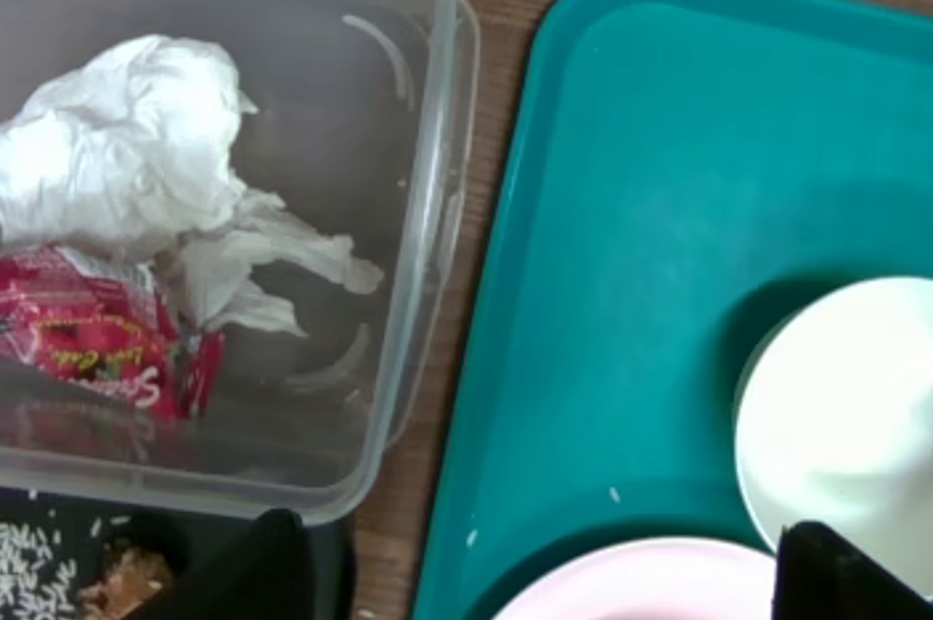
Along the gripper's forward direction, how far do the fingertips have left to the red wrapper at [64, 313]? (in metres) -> 0.181 m.
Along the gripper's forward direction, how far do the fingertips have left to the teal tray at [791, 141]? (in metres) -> 0.267 m.
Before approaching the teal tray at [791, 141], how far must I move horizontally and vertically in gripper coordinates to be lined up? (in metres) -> Right: 0.100 m; down: 0.043 m.
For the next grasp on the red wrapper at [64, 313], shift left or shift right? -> Left.
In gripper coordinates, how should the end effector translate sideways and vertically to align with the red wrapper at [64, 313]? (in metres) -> Left: 0.164 m; down: 0.075 m.
